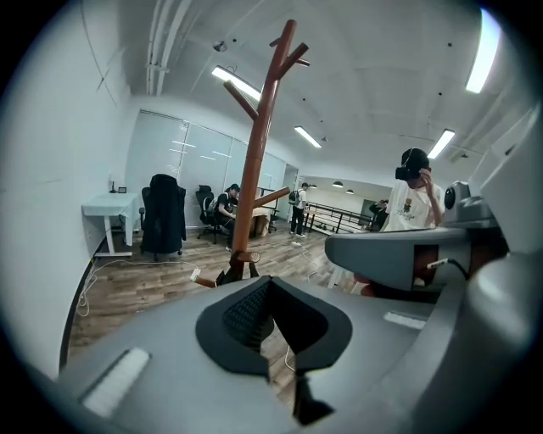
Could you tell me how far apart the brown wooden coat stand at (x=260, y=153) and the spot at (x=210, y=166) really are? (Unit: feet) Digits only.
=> 9.4
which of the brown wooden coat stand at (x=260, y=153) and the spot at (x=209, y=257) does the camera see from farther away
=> spot at (x=209, y=257)
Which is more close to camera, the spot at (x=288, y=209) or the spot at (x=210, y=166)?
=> spot at (x=210, y=166)
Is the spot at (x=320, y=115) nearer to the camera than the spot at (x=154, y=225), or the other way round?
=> spot at (x=154, y=225)
